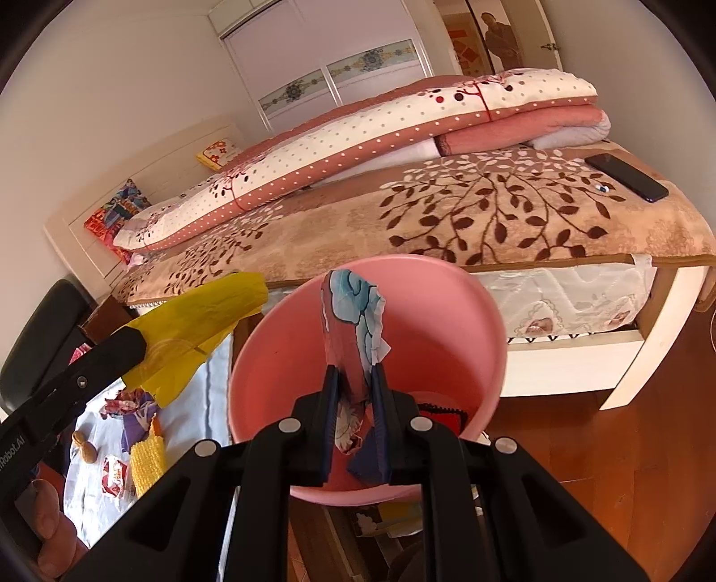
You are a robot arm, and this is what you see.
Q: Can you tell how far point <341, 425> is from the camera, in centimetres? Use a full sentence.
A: The depth at point <341, 425> is 11.4 cm.
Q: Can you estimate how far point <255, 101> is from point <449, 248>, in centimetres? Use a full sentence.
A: A string stretched from point <449, 248> to point <255, 101> would measure 299.1 cm.
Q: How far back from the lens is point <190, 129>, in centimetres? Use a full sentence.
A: From the look of it, point <190, 129> is 151.7 cm from the camera.
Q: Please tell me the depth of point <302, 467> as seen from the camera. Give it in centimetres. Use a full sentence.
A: The camera's distance to point <302, 467> comes out to 6.6 cm.
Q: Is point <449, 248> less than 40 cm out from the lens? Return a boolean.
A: True
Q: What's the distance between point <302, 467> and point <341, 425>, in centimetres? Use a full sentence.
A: Point <302, 467> and point <341, 425> sit about 4.9 cm from each other.
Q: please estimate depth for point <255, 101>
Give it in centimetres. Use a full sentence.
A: Point <255, 101> is at a depth of 215.8 cm.
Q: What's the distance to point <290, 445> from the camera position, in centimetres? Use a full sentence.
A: Point <290, 445> lies at roughly 7.2 cm from the camera.
